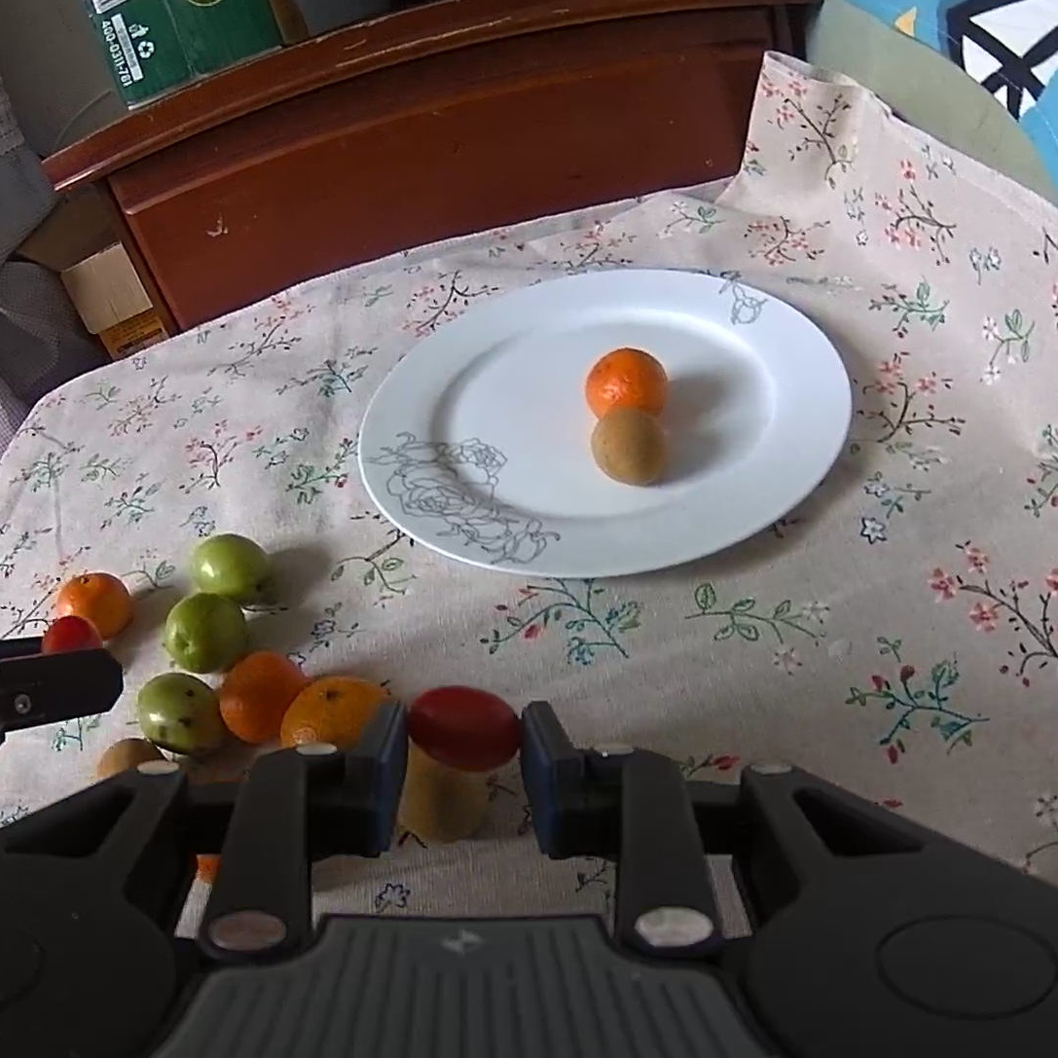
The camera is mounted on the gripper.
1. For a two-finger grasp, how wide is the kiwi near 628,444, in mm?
27
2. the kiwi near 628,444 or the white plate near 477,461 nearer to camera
kiwi
